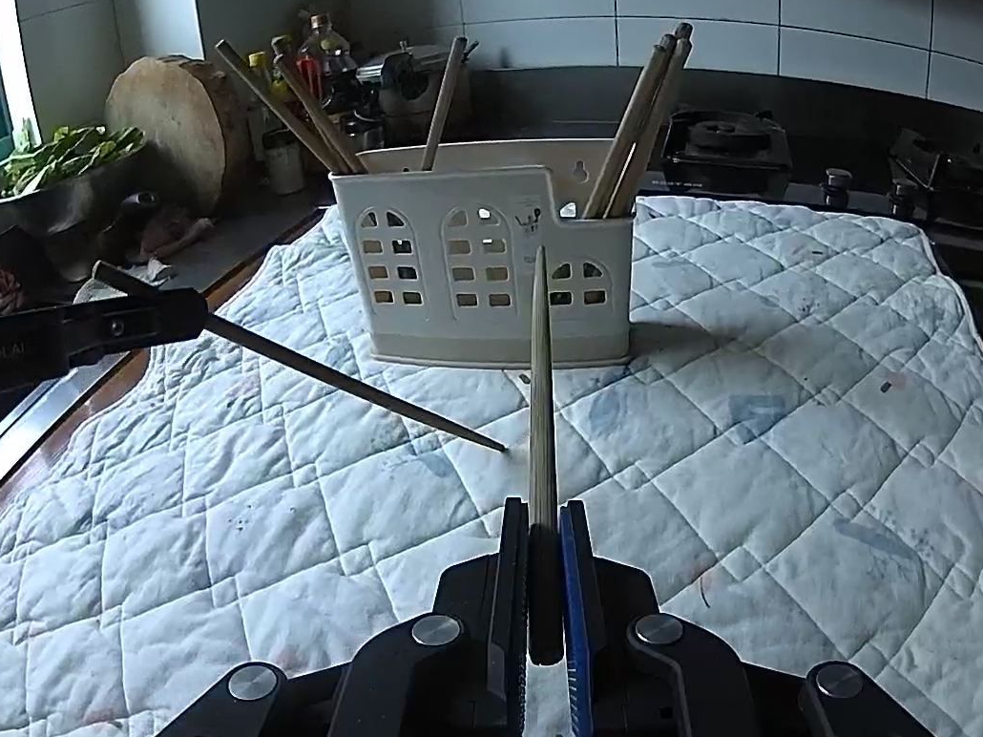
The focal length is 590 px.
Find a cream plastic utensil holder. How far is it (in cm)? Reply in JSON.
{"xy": [444, 247], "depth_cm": 36.6}
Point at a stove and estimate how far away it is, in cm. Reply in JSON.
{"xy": [927, 183], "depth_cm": 77.0}
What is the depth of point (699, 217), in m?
0.618
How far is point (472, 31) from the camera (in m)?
1.117
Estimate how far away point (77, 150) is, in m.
0.633
